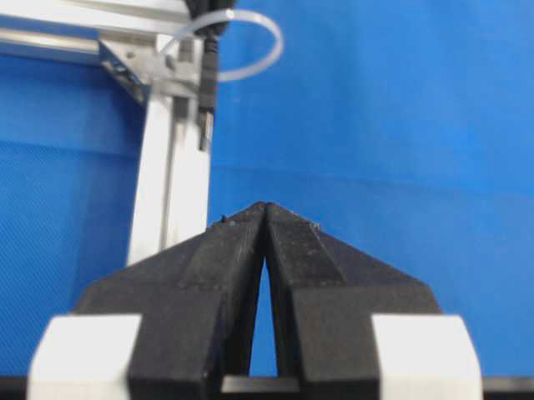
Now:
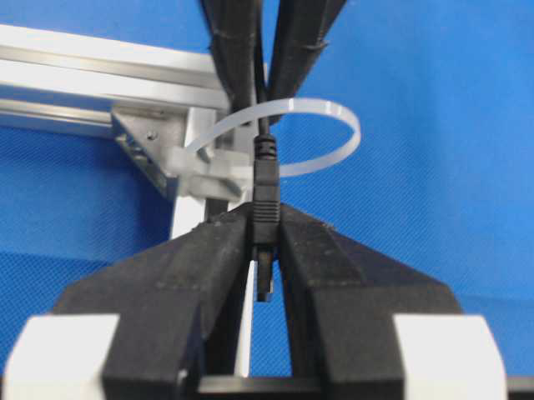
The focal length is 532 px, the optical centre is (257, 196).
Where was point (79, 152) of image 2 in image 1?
[71, 76]
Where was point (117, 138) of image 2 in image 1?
[103, 63]
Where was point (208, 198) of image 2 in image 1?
[174, 97]
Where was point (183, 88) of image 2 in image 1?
[152, 20]
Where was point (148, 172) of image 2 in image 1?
[128, 87]
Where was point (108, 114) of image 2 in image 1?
[96, 42]
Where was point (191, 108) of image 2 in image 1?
[158, 35]
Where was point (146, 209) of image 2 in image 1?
[126, 116]
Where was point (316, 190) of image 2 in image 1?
[260, 105]
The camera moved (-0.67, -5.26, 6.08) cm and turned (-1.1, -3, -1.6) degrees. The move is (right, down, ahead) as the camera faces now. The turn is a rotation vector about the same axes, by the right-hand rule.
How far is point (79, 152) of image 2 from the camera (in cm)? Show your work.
Match in image 1: (71, 76)
Lens distortion: small
Without the rotation = (71, 76) rotated by (1.1, 3, 1.6) degrees = (104, 63)
Disparity in y = 63 − 152 = -89 px
Pixels from centre = 63 − 196 = -133 px
Depth = (focal length × move down − pixels from centre × move ahead) / disparity = (532 × (-5.26) − (-133) × 6.08) / (-89) = (-2798.32 − (-808.64)) / (-89) = -1989.68 / (-89) = 22.4 cm
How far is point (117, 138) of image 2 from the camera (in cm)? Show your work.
Match in image 1: (103, 63)
Lens distortion: small
Without the rotation = (103, 63) rotated by (1.1, 3, 1.6) degrees = (136, 50)
Disparity in y = 50 − 138 = -88 px
Pixels from centre = 50 − 196 = -146 px
Depth = (focal length × move down − pixels from centre × move ahead) / disparity = (532 × (-5.26) − (-146) × 6.08) / (-88) = (-2798.32 − (-887.68)) / (-88) = -1910.64 / (-88) = 21.7 cm
